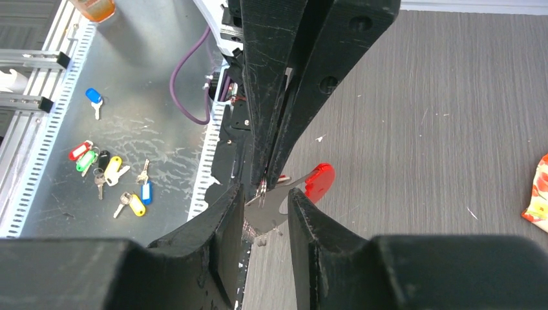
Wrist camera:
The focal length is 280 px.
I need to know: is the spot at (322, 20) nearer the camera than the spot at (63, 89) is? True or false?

True

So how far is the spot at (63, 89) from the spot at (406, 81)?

0.755 m

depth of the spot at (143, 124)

0.589 m

